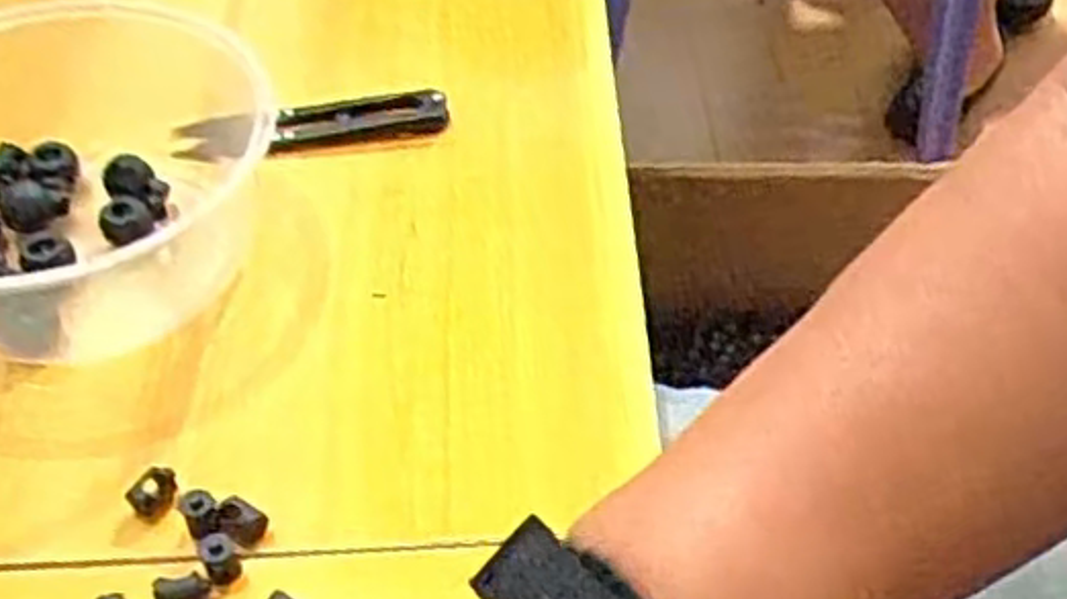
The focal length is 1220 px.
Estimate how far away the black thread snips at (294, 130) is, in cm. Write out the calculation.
Edge pixels: (173, 144), (450, 111)
Real span ≈ 10.6 cm
Span in pixels = √((450 - 173)² + (144 - 111)²) = 279 px
Distance = focal length × real span / span in pixels = 1220 × 10.6 / 279 = 46.4 cm
